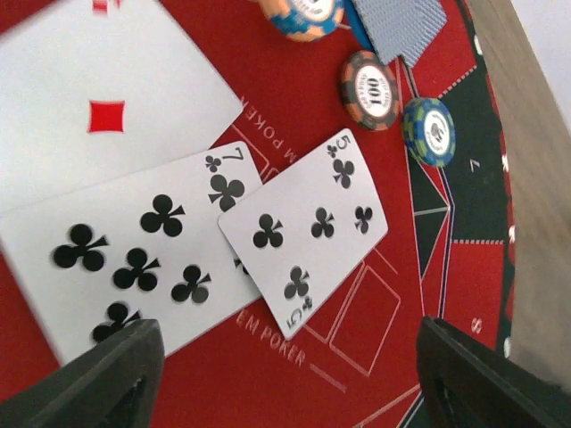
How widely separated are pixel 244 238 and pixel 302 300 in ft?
0.132

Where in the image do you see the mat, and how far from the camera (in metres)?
(223, 392), 0.131 metres

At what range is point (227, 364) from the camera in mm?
132

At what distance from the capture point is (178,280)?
0.121 metres

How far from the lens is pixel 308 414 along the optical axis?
0.505ft

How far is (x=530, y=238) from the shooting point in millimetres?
313

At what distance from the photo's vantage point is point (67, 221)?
0.102 meters

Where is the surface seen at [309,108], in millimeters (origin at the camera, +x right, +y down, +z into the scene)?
(12, -49, 162)

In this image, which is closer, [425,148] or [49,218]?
[49,218]

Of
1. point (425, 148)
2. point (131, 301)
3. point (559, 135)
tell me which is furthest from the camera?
point (559, 135)

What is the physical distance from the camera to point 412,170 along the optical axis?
0.207 m

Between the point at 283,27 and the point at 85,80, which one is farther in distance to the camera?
the point at 283,27

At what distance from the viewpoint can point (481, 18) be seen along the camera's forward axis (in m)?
0.277

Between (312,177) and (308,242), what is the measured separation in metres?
0.029

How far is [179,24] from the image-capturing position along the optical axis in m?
0.127

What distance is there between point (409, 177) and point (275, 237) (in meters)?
0.103

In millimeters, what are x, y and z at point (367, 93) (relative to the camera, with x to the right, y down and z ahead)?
(41, -60, 171)
